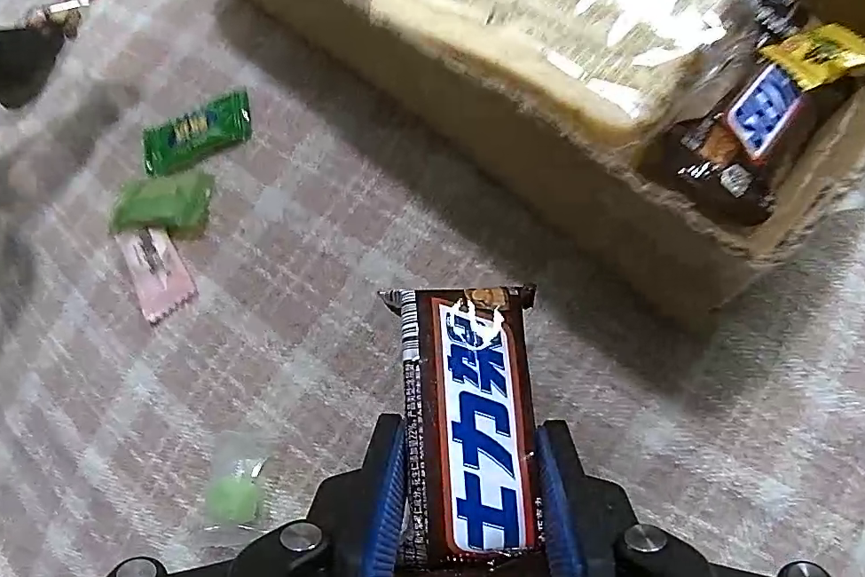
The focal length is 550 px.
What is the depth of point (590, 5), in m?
0.14
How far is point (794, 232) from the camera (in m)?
0.10
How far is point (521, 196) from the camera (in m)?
0.16
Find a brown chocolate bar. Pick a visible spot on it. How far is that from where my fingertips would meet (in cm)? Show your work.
Where the fingertips would meet: pixel (469, 446), depth ≈ 12.9 cm
Brown chocolate bar: pixel (469, 421), depth ≈ 10.6 cm
Forward = object depth - fingertip depth = 10.6 - 12.9 = -2.3 cm
Right of the fingertips ≈ 0.0 cm
Down from the fingertips ≈ -1.2 cm
Total distance = √(forward² + right² + down²) = √((-2.3)² + 0.0² + (-1.2)²) = 2.6 cm
